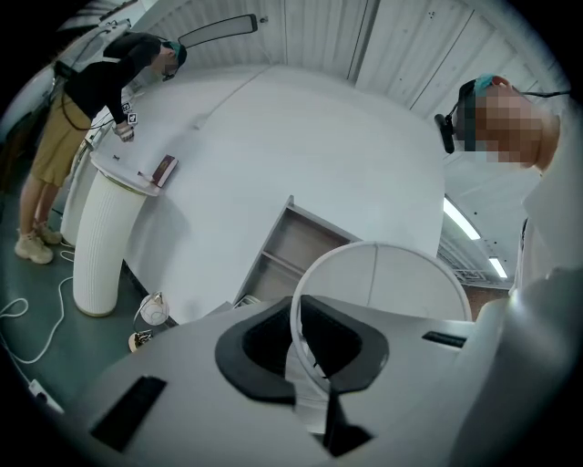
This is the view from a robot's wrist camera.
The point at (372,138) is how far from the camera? 77.2 centimetres.
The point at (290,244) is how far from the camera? 67.6 centimetres.
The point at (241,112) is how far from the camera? 84.3 centimetres.
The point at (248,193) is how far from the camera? 72.8 centimetres.
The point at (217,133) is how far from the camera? 81.5 centimetres.
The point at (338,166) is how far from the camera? 74.1 centimetres.
